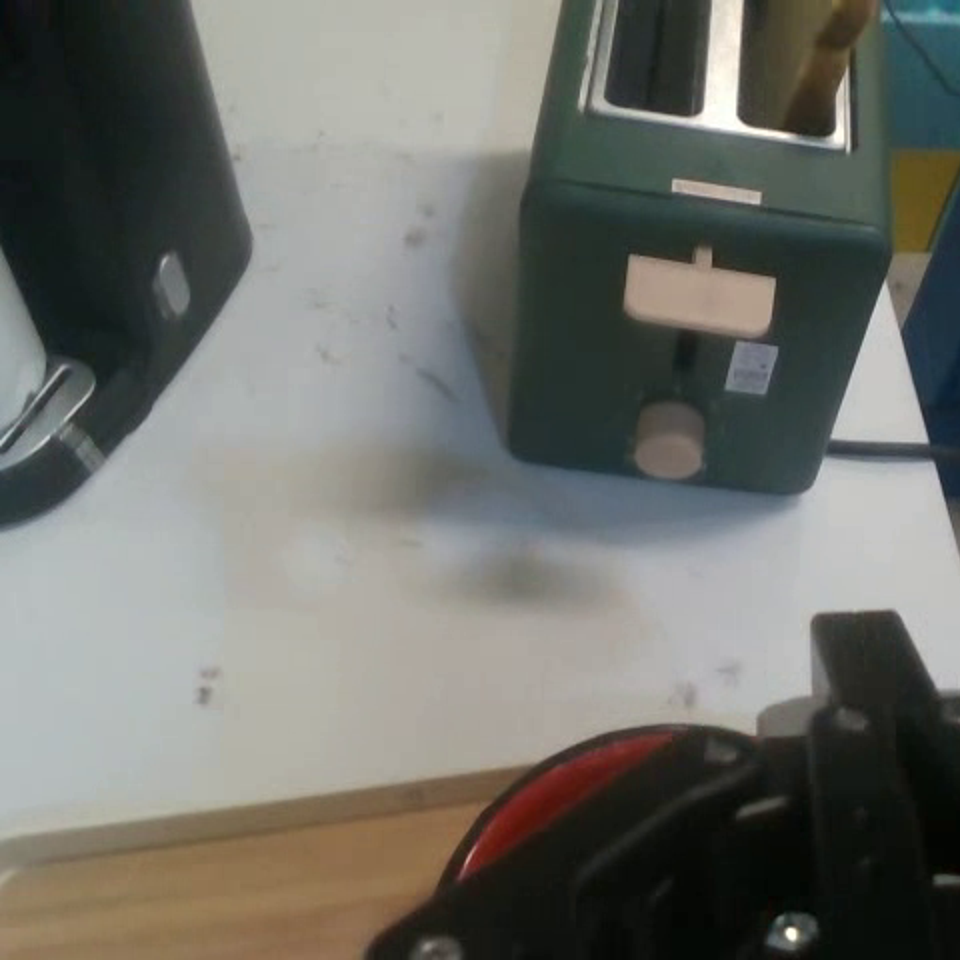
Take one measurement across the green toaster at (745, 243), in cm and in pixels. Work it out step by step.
Actual span ≈ 12.3 cm
Endpoints: (521, 228), (888, 254)
Apparent span = √((888 - 521)² + (254 - 228)²) = 368 px
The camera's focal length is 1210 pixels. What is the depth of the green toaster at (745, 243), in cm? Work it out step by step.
Distance = focal length × actual span / apparent span = 1210 × 12.3 / 368 = 40.4 cm
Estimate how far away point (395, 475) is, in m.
0.509
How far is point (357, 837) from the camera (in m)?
0.406
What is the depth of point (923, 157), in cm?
130.4
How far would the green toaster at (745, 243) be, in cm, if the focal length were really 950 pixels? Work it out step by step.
Distance = focal length × actual span / apparent span = 950 × 12.3 / 368 = 31.8 cm
